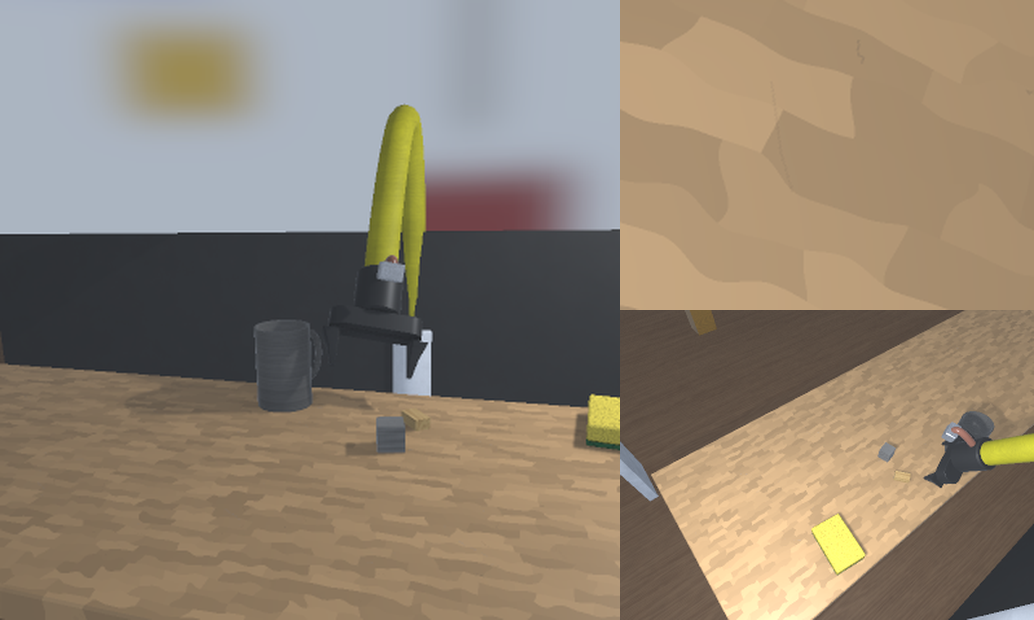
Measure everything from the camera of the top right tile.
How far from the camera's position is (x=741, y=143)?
187 millimetres

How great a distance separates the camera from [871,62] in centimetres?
19.9

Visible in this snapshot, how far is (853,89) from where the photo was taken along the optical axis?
0.197 metres

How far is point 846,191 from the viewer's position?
7.52 inches

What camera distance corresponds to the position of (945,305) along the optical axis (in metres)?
0.192

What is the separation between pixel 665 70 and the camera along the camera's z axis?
0.185 meters
